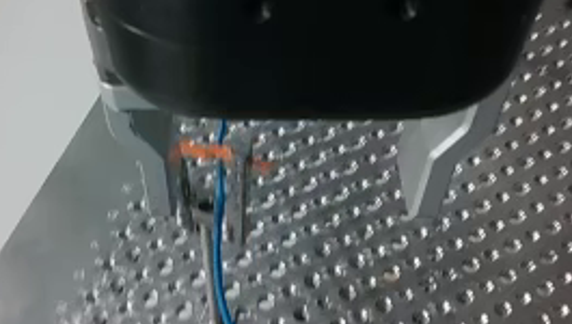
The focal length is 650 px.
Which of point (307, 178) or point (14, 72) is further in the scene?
point (14, 72)

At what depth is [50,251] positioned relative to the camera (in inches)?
14.60

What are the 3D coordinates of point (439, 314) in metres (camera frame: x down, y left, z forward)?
(0.082, -0.082, 0.363)

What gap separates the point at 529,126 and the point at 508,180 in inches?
1.81

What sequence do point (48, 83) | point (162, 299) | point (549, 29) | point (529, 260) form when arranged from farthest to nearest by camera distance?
point (48, 83) → point (549, 29) → point (529, 260) → point (162, 299)

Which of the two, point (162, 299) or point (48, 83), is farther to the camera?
point (48, 83)

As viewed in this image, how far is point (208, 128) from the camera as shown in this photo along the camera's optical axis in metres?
0.424

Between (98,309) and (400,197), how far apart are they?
0.188m

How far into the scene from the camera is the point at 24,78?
4.474 feet

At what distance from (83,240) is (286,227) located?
0.390 feet

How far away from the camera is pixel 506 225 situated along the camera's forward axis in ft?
1.297

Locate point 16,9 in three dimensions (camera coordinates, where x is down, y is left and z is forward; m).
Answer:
(-0.349, 0.618, 1.470)

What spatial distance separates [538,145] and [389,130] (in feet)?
0.304

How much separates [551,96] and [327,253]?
193 mm

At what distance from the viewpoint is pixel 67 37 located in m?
1.436

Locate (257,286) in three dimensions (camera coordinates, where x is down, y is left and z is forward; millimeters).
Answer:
(69, 16, 365)

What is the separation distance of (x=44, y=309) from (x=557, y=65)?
0.370 meters

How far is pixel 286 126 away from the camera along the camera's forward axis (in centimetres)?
42.8

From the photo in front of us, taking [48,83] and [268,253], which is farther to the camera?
[48,83]

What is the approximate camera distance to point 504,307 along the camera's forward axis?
14.45 inches

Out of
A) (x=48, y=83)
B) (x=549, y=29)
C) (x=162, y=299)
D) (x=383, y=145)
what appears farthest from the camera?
(x=48, y=83)

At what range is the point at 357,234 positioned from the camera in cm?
38.9

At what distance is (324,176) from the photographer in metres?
0.411
